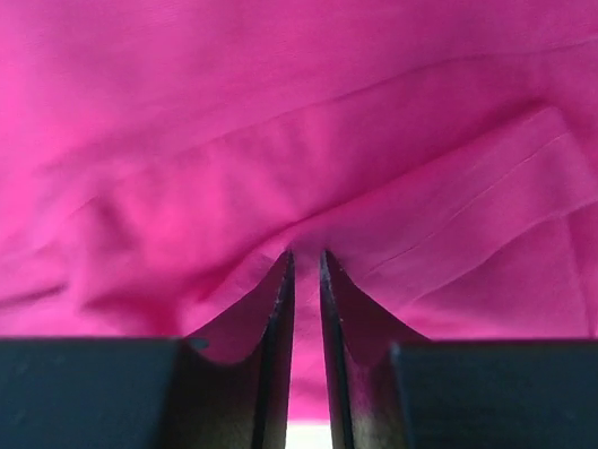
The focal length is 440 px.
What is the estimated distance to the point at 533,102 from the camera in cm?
10.5

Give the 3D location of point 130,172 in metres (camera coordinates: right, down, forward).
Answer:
(-0.057, -0.018, 0.150)

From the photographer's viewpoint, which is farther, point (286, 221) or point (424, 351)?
point (286, 221)

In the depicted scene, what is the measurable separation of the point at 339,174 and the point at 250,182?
3.0 cm

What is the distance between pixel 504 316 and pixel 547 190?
0.046 m

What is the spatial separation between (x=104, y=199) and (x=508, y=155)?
0.132m

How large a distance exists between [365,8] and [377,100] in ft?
0.078

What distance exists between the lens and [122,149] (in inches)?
5.71

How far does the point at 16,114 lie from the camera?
14.7cm

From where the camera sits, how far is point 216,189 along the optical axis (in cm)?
14.7

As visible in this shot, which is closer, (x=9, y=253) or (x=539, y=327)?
(x=539, y=327)

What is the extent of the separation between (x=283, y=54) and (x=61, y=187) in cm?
9.6

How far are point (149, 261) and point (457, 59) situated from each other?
0.125m

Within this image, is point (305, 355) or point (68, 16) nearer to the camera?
point (68, 16)

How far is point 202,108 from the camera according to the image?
13.3 centimetres

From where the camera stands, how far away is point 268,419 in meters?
0.073

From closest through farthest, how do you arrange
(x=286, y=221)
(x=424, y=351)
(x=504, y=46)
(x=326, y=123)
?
(x=424, y=351) → (x=504, y=46) → (x=326, y=123) → (x=286, y=221)

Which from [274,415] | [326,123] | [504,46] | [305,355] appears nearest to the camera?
[274,415]

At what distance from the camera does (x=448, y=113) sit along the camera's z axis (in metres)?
0.113

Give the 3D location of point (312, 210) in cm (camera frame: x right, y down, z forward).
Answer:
(0.4, -0.4, 14.3)

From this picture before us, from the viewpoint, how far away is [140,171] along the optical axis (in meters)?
0.149

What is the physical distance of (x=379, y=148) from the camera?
0.124 m

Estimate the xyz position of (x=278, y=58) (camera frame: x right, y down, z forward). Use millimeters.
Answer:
(-6, -45, 118)
